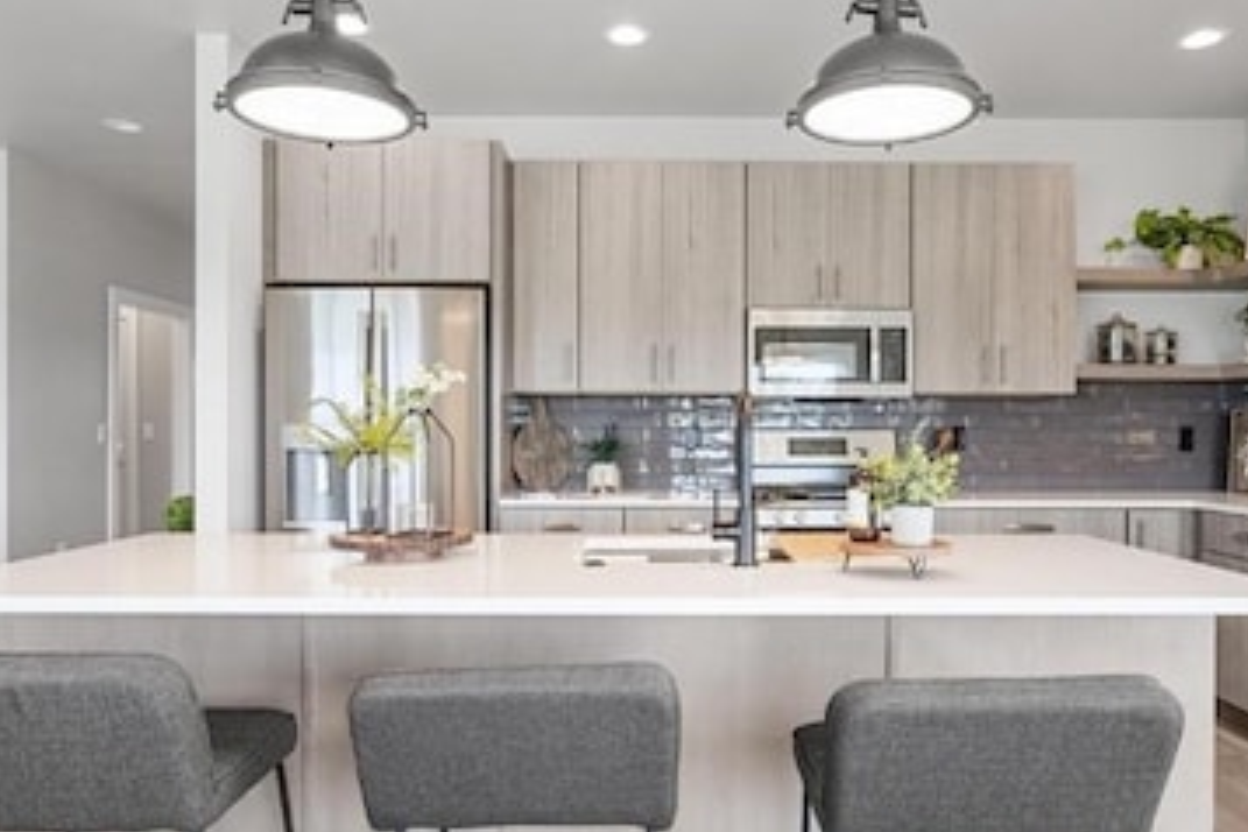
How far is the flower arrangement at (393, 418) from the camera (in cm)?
220.5
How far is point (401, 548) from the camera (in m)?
2.189
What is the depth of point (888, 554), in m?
2.066
